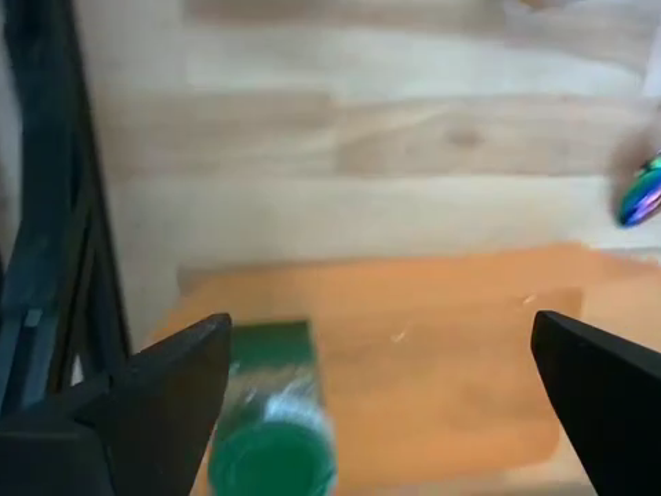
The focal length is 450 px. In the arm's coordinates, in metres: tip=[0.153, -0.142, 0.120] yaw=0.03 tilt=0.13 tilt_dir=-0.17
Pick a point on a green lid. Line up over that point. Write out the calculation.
Green lid: at (273, 456)
Going straight down, the gripper lands at: (331, 196)
Gap right in the picture: about -0.032 m
Gap up in the picture: about -0.061 m
Picture right, in the arm's axes = (cos(yaw), sin(yaw)) = (cos(0.03), sin(0.03)) = (1.000, 0.030)
Picture up, in the arm's axes = (-sin(yaw), cos(yaw)) = (-0.030, 1.000)
Move = gap right * picture right + gap up * picture up = -0.032 * (1.000, 0.030) + (-0.061) * (-0.030, 1.000) = (-0.030, -0.062) m
Goal = tip + move = (0.153, -0.142) + (-0.030, -0.062) = (0.123, -0.204) m
Length of the move = sqrt((-0.030)^2 + (-0.062)^2) = 0.069 m
Lined up already (within 0.02 m)? 0.069 >= 0.02, so no
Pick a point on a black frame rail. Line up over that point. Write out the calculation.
Black frame rail: at (33, 318)
Going straight down, the gripper lands at: (331, 196)
Gap right in the picture: about -0.119 m
Gap up in the picture: about -0.025 m
Picture right, in the arm's axes = (cos(yaw), sin(yaw)) = (cos(0.03), sin(0.03)) = (1.000, 0.030)
Picture up, in the arm's axes = (-sin(yaw), cos(yaw)) = (-0.030, 1.000)
Move = gap right * picture right + gap up * picture up = -0.119 * (1.000, 0.030) + (-0.025) * (-0.030, 1.000) = (-0.118, -0.029) m
Goal = tip + move = (0.153, -0.142) + (-0.118, -0.029) = (0.035, -0.171) m
Length of the move = sqrt((-0.118)^2 + (-0.029)^2) = 0.122 m
Lined up already (within 0.02 m)? 0.122 >= 0.02, so no
